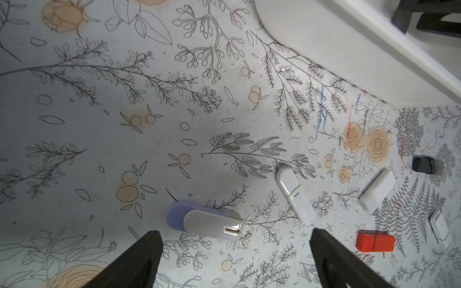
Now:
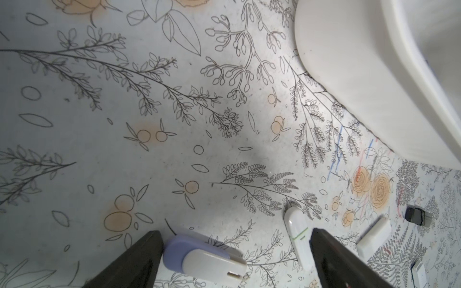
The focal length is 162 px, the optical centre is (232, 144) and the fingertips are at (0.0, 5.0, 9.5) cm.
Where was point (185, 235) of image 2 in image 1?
[185, 200]
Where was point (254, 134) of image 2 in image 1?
[233, 106]
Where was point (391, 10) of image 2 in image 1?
out of view
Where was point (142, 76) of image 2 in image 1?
[126, 71]
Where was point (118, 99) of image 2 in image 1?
[109, 93]
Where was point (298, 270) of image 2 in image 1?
[300, 227]
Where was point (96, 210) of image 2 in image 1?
[109, 185]
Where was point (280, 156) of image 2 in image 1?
[263, 123]
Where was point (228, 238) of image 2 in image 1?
[225, 201]
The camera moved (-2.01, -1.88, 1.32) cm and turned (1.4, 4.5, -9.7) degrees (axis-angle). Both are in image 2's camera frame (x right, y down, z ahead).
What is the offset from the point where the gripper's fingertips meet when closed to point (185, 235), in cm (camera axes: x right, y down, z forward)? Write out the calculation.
Same point in image 1: (185, 200)
Lens distortion: small
Corrected for the turn = (185, 200) rotated by (-1.4, -4.5, 9.7) degrees = (161, 196)
Shift in y = 196 − 235 = -39 px
Pixels from centre = 196 − 144 = 52 px
Depth = (focal length × move down − pixels from centre × move ahead) / shift = (162 × (-1.88) − 52 × 1.32) / (-39) = (-304.56 − 68.64) / (-39) = -373.2 / (-39) = 9.6 cm
Right of the camera ≈ -2.7 cm
Down from the camera ≈ 5.1 cm
Offset = (right, down, depth) − fingertips = (-2.7, 5.1, 9.6) − (0.0, 5.0, 9.5) = (-2.7, 0.1, 0.1) cm
Would the fingertips close on that exact spot? maybe
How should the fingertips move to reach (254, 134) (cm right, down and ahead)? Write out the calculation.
Same point in image 1: (233, 106)
Lens distortion: small
Corrected for the turn = (233, 106) rotated by (-1.4, -4.5, 9.7) degrees = (226, 110)
Shift in x = 226 − 254 = -28 px
Pixels from centre = 226 − 232 = -6 px
Depth = (focal length × move right − pixels from centre × move ahead) / shift = (162 × (-2.01) − (-6) × 1.32) / (-28) = (-325.62 − (-7.92)) / (-28) = -317.7 / (-28) = 11.3 cm
Right of the camera = (x − centre x) × depth / focal length = (254 − 232) × 11.3 / 162 = 1.5 cm
Down from the camera = (y − centre y) × depth / focal length = (134 − 144) × 11.3 / 162 = -0.7 cm
Offset = (right, down, depth) − fingertips = (1.5, -0.7, 11.3) − (0.0, 5.0, 9.5) = (1.5, -5.7, 1.8) cm
Would the fingertips close on that exact spot? no
